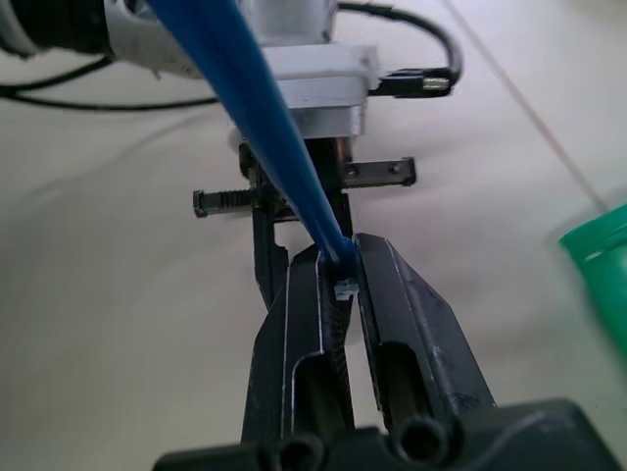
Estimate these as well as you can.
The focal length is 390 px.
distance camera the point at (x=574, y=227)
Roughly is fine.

The point at (x=574, y=227) sits about 23 centimeters away.

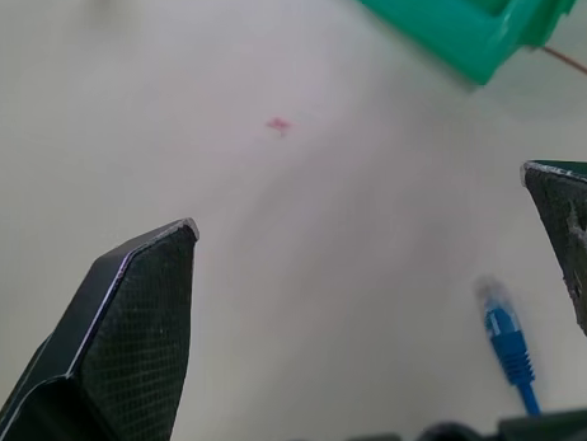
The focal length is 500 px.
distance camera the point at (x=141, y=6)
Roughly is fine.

The point at (x=141, y=6) sits about 30 centimeters away.

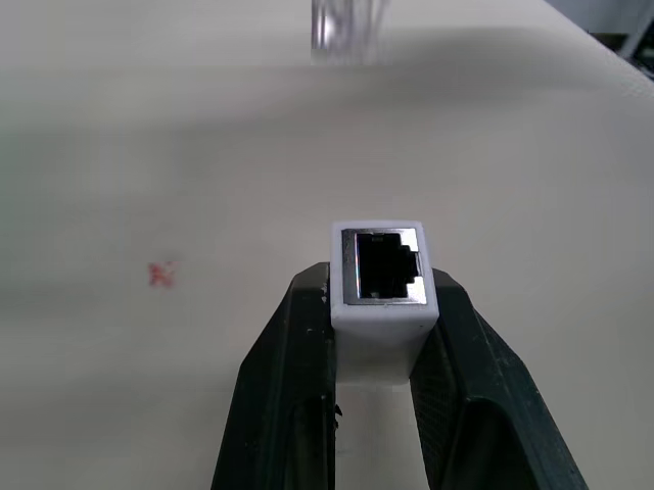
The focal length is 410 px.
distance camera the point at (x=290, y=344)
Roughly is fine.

The point at (x=290, y=344) sits about 7 centimeters away.

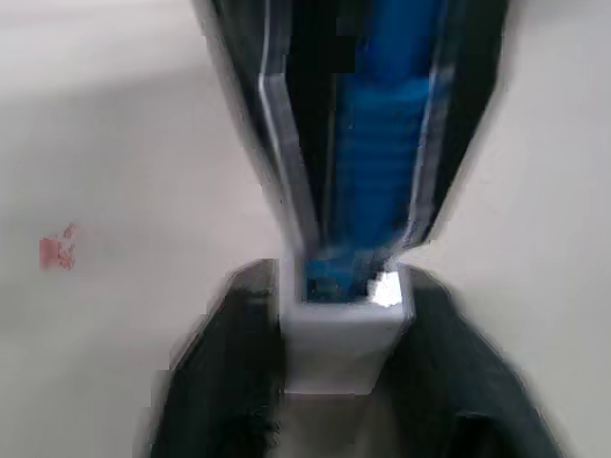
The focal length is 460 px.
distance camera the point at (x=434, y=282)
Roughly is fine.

The point at (x=434, y=282) sits about 8 centimeters away.

